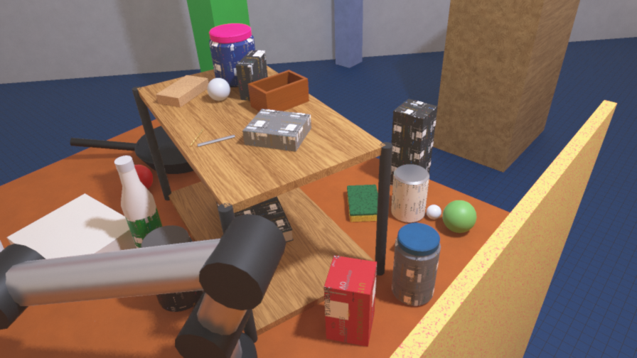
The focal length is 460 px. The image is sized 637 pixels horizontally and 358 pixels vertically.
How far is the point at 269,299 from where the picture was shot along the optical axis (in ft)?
2.706

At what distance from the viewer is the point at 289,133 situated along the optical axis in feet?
2.330

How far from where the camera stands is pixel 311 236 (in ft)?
3.140

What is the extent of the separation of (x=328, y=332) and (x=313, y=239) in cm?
23.2

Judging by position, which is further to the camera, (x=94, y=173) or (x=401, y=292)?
(x=94, y=173)

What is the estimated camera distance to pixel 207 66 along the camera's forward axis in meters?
2.321

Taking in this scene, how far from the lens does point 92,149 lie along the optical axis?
1315 millimetres

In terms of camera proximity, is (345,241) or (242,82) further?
(345,241)

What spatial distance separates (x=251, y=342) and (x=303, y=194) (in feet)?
1.375

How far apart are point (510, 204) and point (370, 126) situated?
1.002 metres

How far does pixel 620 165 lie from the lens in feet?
7.882

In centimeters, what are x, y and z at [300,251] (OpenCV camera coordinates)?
(-3.7, 14.7, 92.1)

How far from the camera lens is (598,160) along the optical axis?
8.032 feet

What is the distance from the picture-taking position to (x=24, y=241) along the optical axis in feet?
3.017

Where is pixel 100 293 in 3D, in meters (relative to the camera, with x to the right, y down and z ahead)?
(-0.277, 0.146, 0.581)

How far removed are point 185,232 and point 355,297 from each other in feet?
1.033

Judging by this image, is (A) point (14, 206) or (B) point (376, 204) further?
(A) point (14, 206)
